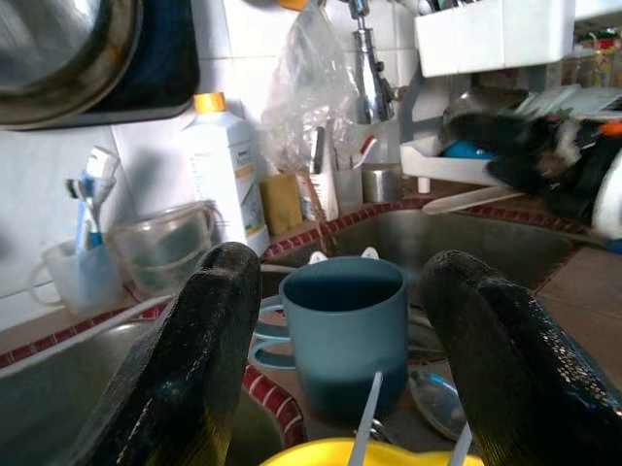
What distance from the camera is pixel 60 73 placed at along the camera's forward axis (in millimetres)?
383

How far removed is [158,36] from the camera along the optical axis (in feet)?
1.51

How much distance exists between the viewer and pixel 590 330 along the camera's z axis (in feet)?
1.08

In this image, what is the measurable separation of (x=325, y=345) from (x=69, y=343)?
0.33 metres

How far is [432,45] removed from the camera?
0.65m

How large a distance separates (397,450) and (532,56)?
57.6 cm

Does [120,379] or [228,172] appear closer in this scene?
[120,379]

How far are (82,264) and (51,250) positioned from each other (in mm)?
50

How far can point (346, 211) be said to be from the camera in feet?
2.34

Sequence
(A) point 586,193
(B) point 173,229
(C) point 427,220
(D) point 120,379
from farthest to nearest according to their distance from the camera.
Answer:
(C) point 427,220 → (B) point 173,229 → (A) point 586,193 → (D) point 120,379

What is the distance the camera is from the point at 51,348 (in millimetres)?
412

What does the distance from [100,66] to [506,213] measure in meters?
0.60

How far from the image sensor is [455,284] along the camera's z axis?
0.09 metres

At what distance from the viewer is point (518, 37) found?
55.2cm

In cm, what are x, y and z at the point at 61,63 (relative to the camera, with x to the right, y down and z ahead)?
(-24.2, -16.3, 37.8)

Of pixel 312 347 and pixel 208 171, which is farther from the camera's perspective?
pixel 208 171

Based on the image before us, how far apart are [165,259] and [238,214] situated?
0.11 m

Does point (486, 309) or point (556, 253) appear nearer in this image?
point (486, 309)

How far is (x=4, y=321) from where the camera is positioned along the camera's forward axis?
454 millimetres

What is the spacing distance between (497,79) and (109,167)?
759 mm

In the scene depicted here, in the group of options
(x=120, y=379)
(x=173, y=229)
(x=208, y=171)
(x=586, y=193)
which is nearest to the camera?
(x=120, y=379)

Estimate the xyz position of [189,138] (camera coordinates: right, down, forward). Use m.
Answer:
(-0.159, -0.120, 0.504)

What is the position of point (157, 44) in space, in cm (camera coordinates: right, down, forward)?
(-18.2, -22.1, 46.0)
